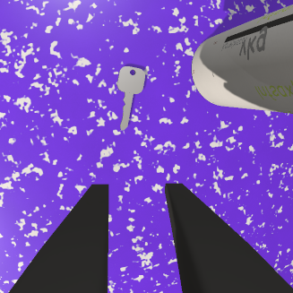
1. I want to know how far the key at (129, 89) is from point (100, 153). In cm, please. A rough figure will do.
5cm
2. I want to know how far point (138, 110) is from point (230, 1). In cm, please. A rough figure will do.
12cm
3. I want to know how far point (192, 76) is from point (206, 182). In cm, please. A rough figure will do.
8cm
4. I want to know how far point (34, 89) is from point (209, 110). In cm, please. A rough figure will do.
13cm
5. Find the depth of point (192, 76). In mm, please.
210mm
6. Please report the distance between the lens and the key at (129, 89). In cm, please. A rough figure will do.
20cm
